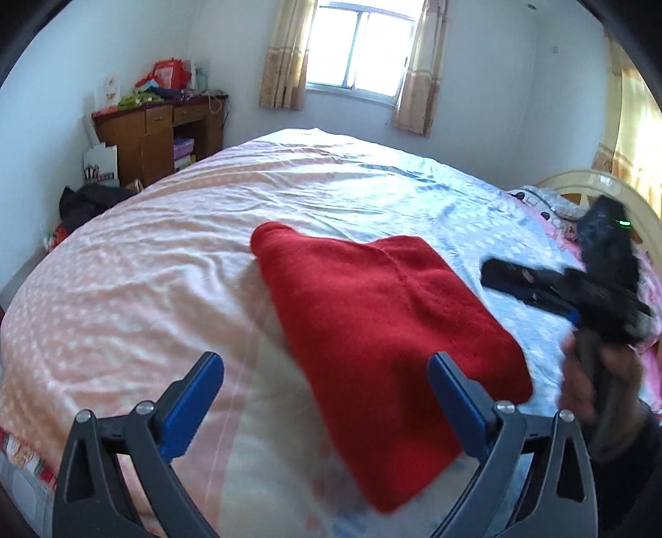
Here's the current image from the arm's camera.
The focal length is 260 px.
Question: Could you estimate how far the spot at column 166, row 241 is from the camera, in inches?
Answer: 10.4 inches.

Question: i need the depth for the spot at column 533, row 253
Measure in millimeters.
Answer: 523 millimeters.

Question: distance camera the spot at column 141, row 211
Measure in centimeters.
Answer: 31.6 centimeters.

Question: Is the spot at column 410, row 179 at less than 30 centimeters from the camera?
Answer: No.

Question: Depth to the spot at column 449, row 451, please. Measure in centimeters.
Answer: 11.3 centimeters.

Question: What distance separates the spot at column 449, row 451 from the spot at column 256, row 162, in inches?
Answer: 25.2 inches.

